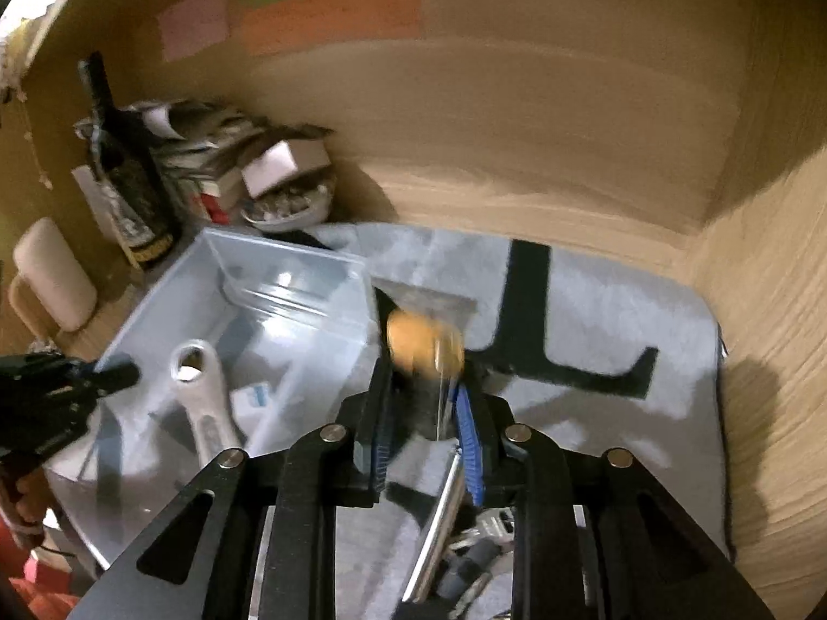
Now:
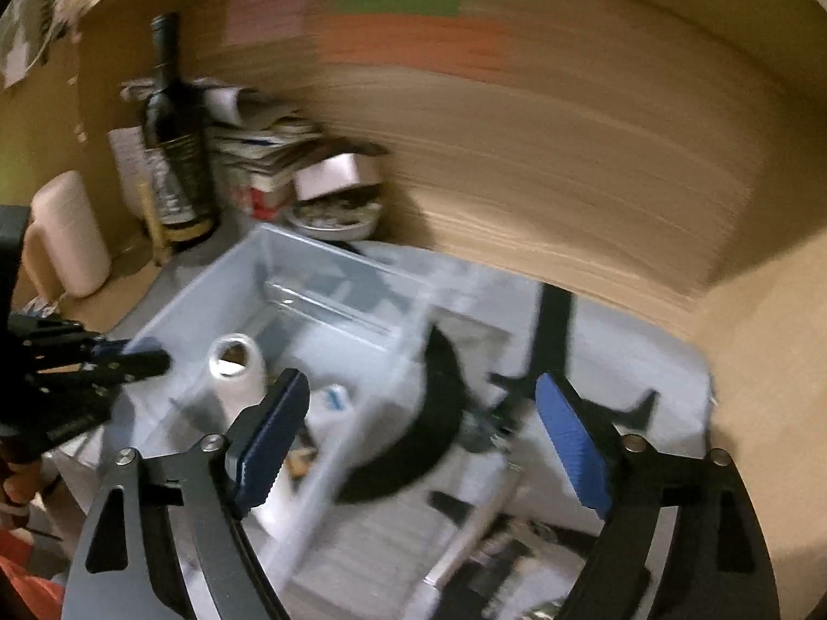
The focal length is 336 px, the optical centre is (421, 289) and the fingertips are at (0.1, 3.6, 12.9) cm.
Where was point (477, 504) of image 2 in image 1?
[439, 496]
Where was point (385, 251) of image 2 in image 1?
[340, 233]
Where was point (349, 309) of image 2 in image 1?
[301, 299]
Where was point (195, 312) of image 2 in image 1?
[157, 324]
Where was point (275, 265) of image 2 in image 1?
[229, 267]
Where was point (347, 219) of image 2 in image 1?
[296, 207]
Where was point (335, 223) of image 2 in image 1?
[285, 213]
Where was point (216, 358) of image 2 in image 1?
[177, 365]
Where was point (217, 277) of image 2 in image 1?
[171, 289]
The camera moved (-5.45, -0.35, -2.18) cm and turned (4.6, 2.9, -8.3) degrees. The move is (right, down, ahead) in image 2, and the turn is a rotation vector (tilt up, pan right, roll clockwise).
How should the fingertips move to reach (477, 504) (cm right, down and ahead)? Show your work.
In image 1: (439, 496)
Lens distortion: too large to triangulate
Estimated depth: about 18.9 cm
Right of the camera: about 3.7 cm
Down from the camera: about 14.3 cm
Offset = (right, down, depth) - fingertips = (3.7, 14.3, 18.9) - (0.1, 3.6, 12.9) = (3.6, 10.7, 6.0) cm
Between the fingers? no
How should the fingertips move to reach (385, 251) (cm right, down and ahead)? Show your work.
In image 1: (340, 233)
Lens distortion: small
With the camera's turn undone = (340, 233) rotated by (-4.6, -2.9, 8.3) degrees = (330, 247)
Shift in x = 330 - 385 = -55 px
Pixels from centre = 330 - 421 = -91 px
Depth = (focal length * move right - pixels from centre * move ahead) / shift = (336 * (-5.45) - (-91) * (-2.18)) / (-55) = (-1831.2 - 198.38) / (-55) = -2029.58 / (-55) = 36.9 cm
Right of the camera = (x - centre x) * depth / focal length = (385 - 421) * 36.9 / 336 = -4.0 cm
Down from the camera = (y - centre y) * depth / focal length = (251 - 289) * 36.9 / 336 = -4.2 cm
Offset = (right, down, depth) - fingertips = (-4.0, -4.2, 36.9) - (0.1, 3.6, 12.9) = (-4.1, -7.8, 24.0) cm
Between the fingers? no
